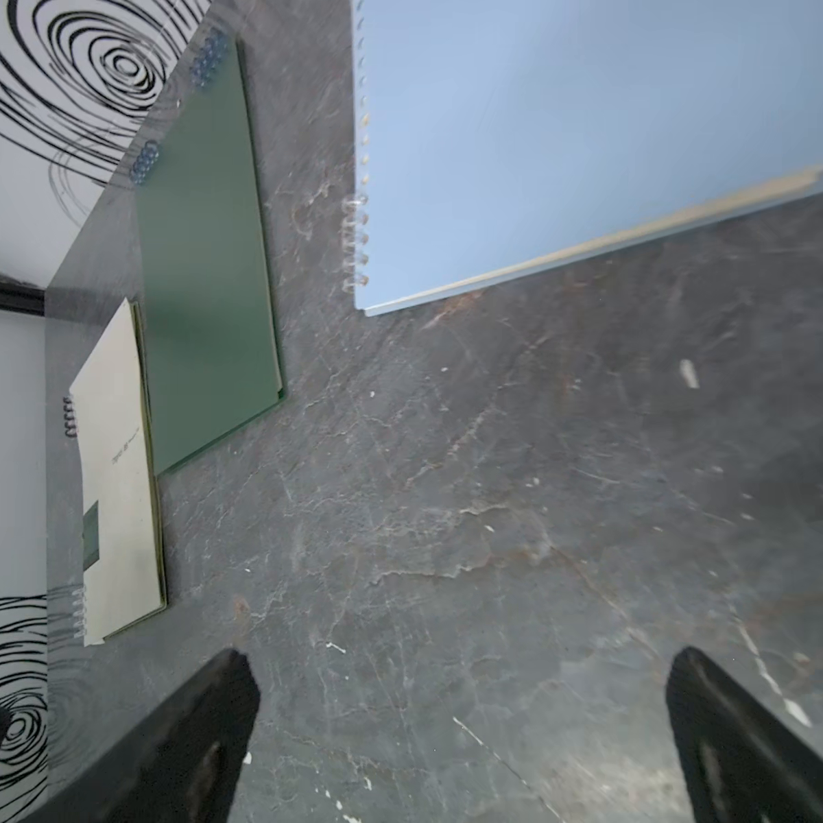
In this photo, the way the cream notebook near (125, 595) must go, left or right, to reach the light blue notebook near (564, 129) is right.
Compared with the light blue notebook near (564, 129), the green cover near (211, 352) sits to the left in the photo.
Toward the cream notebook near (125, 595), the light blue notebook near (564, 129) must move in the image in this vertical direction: down.
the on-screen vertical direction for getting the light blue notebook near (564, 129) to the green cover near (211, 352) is down
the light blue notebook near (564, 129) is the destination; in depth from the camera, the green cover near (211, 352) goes closer
